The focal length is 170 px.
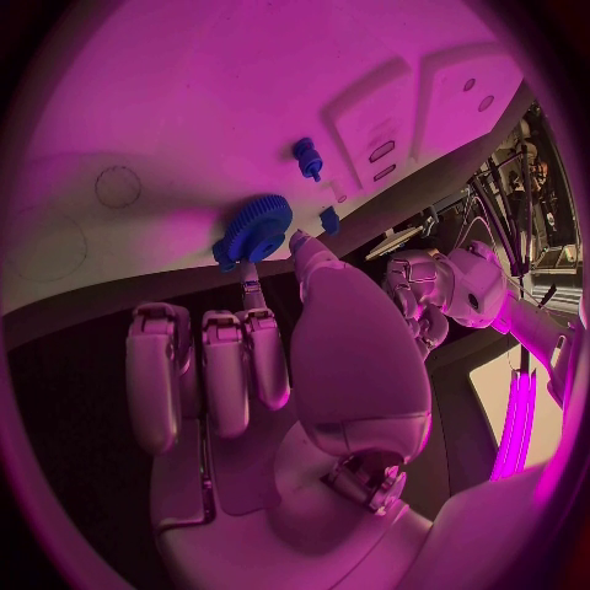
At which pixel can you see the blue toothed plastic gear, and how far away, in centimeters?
[255,226], 11.9 centimeters

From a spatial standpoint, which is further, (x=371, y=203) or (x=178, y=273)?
(x=371, y=203)

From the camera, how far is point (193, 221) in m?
0.101

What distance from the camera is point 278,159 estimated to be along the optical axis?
88 mm

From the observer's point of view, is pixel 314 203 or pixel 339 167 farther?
pixel 314 203

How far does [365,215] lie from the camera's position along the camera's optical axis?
0.269 meters

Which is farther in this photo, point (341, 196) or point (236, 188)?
point (341, 196)

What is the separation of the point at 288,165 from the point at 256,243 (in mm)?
51

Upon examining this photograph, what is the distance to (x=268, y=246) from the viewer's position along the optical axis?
0.434 ft

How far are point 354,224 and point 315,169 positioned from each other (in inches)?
9.35

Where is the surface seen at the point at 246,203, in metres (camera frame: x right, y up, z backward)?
(-0.033, 0.054, -0.114)

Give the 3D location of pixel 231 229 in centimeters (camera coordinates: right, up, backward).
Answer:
(-4.5, 4.0, -11.7)

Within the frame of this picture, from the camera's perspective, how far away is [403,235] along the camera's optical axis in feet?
3.952

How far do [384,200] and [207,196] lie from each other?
10.11 inches

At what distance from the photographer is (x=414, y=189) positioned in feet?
0.743

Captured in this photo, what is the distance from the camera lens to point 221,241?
0.140m

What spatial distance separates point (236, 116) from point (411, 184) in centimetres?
27.4

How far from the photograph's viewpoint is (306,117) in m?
0.067
